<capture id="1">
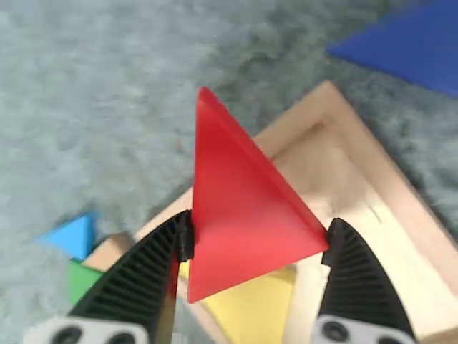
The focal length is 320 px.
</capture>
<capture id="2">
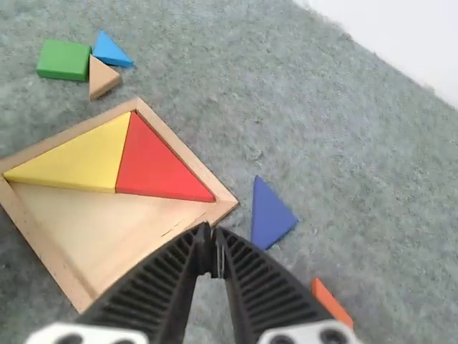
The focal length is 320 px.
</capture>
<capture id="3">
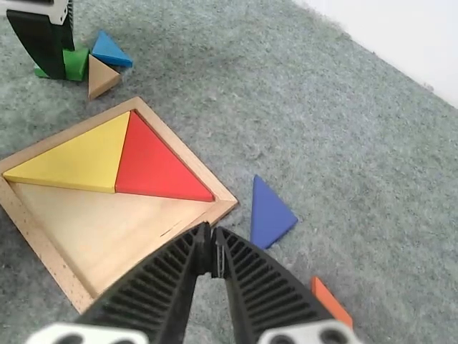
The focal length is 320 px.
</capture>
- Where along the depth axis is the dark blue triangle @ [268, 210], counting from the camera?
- about 24.1 cm
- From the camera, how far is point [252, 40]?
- about 34.5 cm
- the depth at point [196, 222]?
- about 22.5 cm
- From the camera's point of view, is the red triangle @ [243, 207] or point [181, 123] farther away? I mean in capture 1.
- point [181, 123]
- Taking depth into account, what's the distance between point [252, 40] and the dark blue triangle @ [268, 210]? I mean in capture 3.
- about 19.9 cm
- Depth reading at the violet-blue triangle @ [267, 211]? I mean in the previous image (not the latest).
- about 24.0 cm
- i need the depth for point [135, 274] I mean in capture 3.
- about 9.2 cm
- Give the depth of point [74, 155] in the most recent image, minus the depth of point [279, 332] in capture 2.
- 15.1 cm
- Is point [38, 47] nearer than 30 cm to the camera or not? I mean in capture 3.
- yes
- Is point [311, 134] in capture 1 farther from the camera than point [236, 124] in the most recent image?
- no
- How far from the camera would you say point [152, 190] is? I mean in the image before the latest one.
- about 22.7 cm
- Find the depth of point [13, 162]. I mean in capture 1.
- about 23.0 cm
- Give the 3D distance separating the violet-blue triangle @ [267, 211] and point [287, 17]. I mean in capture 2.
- about 25.6 cm
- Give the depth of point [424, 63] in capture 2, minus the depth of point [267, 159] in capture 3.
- 8.7 cm
